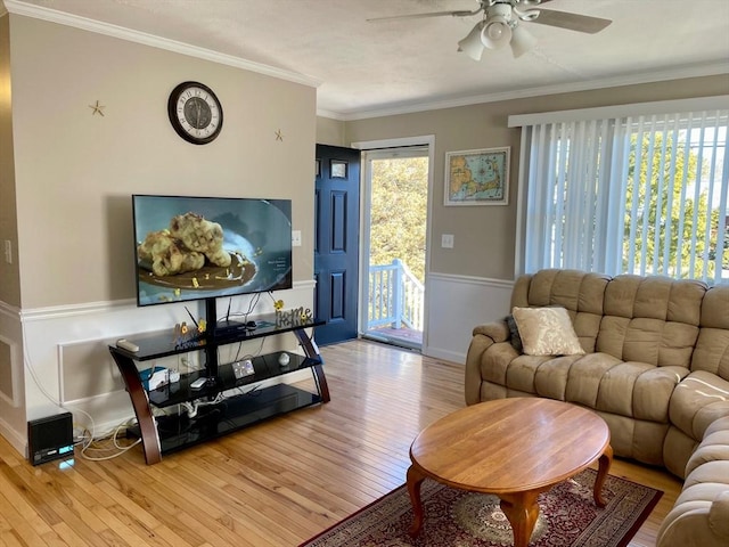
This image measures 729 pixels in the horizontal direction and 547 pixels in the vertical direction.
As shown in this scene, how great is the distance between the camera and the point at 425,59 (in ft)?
11.6

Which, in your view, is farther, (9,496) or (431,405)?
(431,405)

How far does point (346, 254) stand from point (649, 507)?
367 centimetres

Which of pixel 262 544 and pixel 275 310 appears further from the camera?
pixel 275 310

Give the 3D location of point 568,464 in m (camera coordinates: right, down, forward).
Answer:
(0.80, 0.74, 2.05)

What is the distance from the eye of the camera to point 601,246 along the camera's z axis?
3.99 meters

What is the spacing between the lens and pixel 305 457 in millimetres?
3002

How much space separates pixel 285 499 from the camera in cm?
255

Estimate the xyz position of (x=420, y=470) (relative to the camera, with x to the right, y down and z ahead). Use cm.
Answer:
(22, 76, 204)

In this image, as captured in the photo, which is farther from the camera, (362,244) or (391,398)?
(362,244)

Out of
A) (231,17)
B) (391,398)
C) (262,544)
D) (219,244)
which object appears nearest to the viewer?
(262,544)

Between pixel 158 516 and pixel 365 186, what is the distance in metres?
4.01

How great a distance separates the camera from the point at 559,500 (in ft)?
8.32

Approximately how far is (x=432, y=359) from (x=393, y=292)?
1410 mm

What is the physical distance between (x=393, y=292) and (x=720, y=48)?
12.9ft

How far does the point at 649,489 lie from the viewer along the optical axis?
267 cm

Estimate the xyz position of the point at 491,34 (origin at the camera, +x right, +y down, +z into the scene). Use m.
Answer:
(0.53, -0.99, 2.19)

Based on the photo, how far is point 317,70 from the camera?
3.87 m

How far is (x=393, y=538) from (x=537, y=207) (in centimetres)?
294

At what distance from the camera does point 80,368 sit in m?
3.09

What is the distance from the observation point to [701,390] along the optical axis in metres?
2.77

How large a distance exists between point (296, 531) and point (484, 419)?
0.98 metres

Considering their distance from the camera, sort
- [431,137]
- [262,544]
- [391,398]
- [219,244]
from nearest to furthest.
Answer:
[262,544], [219,244], [391,398], [431,137]
